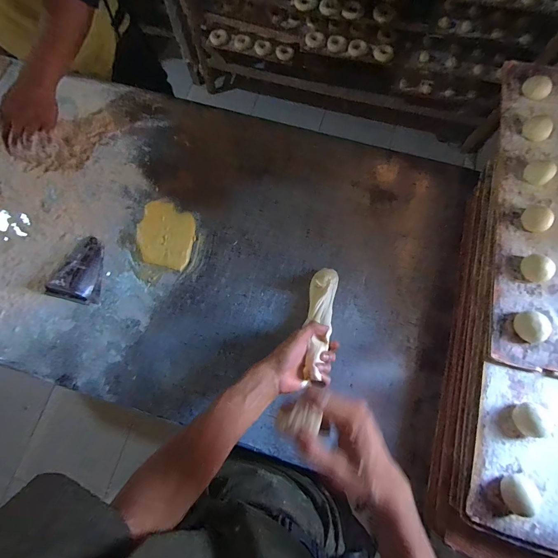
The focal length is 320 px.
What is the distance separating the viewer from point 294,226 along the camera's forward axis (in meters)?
0.614

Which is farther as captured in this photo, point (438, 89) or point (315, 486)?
point (438, 89)

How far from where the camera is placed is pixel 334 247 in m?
0.597

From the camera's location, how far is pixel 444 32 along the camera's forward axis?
4.085 ft

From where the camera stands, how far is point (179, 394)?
0.534m

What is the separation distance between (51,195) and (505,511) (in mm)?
911

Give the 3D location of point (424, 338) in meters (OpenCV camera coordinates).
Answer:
(0.251, 0.102, 0.545)

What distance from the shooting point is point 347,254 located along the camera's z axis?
23.44 inches

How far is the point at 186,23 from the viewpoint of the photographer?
4.968 feet

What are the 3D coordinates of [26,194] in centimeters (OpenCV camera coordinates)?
(-51.0, -17.1, 64.1)

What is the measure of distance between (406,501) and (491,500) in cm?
20.1

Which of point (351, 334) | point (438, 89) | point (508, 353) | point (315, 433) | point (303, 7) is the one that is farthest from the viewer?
point (438, 89)

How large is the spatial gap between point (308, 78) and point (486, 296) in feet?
5.096

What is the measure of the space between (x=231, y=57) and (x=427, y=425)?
193.3 centimetres

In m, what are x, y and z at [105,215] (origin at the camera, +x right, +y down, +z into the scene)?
(-0.341, -0.125, 0.624)

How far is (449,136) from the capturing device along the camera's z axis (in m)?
1.609

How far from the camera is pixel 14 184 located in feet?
2.135

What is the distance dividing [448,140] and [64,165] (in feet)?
5.570

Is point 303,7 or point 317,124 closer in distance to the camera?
point 303,7

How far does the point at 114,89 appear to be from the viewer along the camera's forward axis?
2.320 feet

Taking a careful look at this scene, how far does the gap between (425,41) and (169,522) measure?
1.712 meters

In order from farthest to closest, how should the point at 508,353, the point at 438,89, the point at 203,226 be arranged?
the point at 438,89
the point at 203,226
the point at 508,353

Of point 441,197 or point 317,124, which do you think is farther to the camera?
point 317,124
